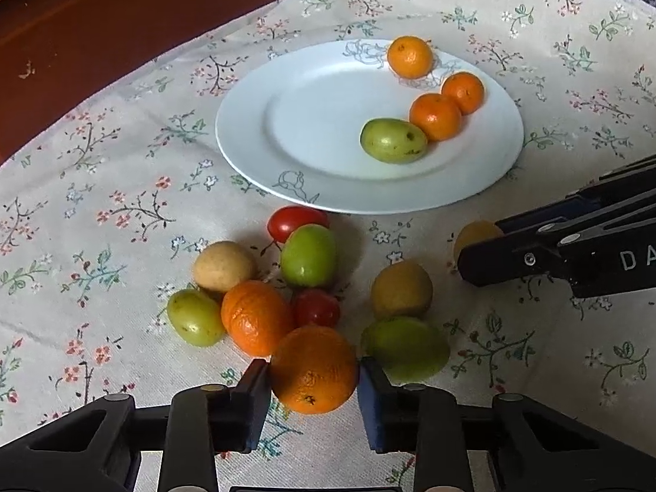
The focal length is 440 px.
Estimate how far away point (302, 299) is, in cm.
18.6
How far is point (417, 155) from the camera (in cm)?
23.9
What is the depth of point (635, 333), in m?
0.171
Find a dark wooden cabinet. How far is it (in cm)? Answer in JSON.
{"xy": [110, 3], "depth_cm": 28.8}
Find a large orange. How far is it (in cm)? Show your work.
Location: (313, 362)
Edges: (314, 325), (314, 414)
Apparent span = 414 - 325 = 89 px
Real span: about 3.0 cm
Distance = focal length * real span / apparent span = 440 * 3.0 / 89 = 14.8 cm
